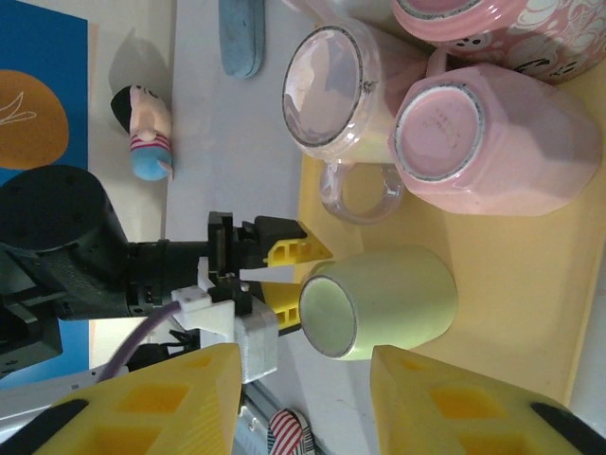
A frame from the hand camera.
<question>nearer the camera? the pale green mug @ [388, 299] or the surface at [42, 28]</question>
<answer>The pale green mug @ [388, 299]</answer>
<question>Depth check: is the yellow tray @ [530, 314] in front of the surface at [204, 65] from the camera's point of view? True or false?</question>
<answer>True</answer>
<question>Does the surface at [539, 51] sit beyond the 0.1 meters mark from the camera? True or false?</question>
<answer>True</answer>
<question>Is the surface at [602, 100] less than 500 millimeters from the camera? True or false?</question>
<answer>True</answer>
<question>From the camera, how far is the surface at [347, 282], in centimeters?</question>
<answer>24.3 centimeters</answer>
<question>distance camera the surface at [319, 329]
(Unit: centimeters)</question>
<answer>26.0 centimeters</answer>
